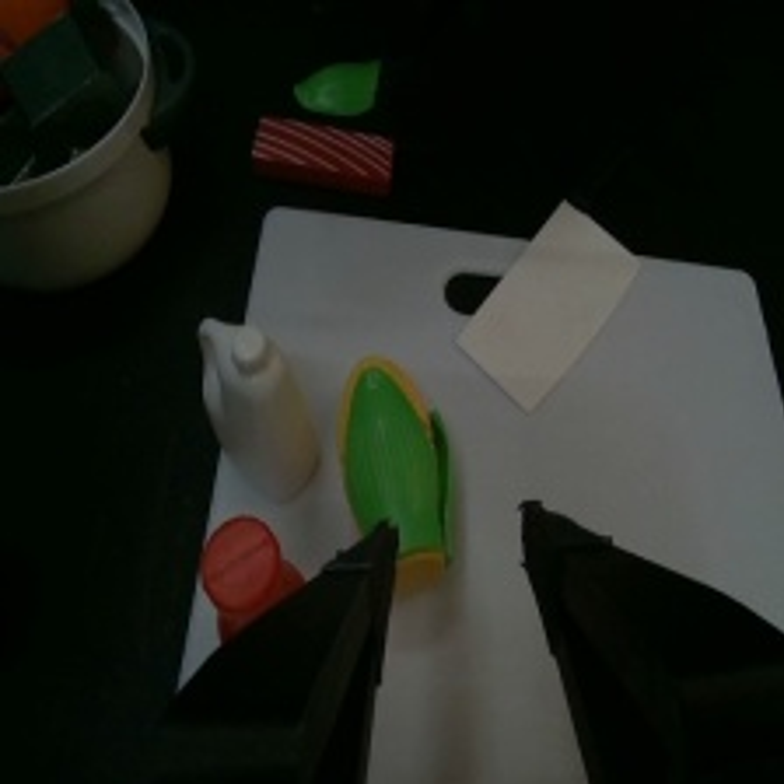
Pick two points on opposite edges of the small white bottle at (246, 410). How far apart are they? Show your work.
Actual span ≈ 3.3 cm
Edges: (211, 425), (298, 388)
Apparent span = √((298 − 211)² + (425 − 388)²) = 95 px
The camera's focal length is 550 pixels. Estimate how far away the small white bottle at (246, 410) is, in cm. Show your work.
Distance from the camera = focal length × actual span ÷ apparent span = 550 × 3.3 ÷ 95 = 19.1 cm
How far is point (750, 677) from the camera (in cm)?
7.3
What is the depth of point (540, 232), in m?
0.292
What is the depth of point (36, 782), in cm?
18.8
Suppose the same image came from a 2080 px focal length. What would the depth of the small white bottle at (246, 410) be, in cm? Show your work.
Distance from the camera = focal length × actual span ÷ apparent span = 2080 × 3.3 ÷ 95 = 72.3 cm
